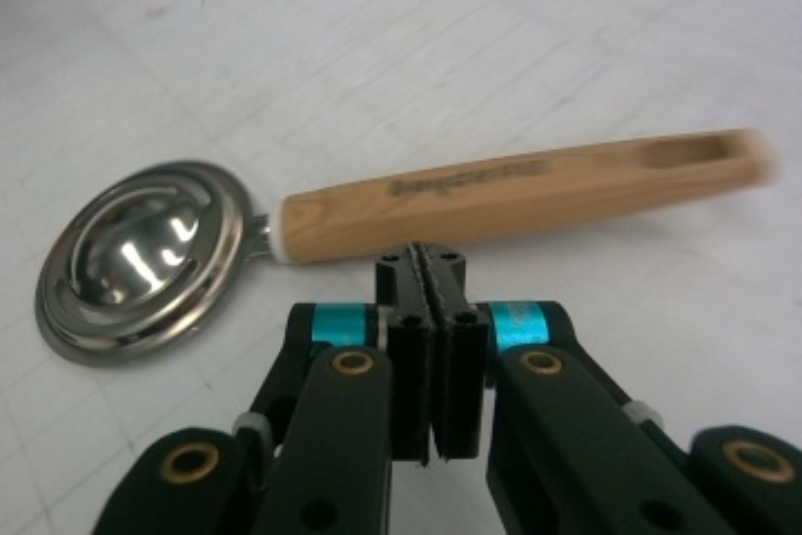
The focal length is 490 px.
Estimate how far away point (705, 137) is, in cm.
11.7
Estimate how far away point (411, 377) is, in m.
0.08
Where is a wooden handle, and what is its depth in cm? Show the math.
Pixel: (553, 188)
Edge pixels: (282, 231), (764, 155)
Size in pixels = sqrt((764 - 282)^2 + (231 - 155)^2) = 488 px
True size: about 11.9 cm
Depth = focal length * true size / size in pixels = 490 * 11.9 / 488 = 11.9 cm
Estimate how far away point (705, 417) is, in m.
0.11
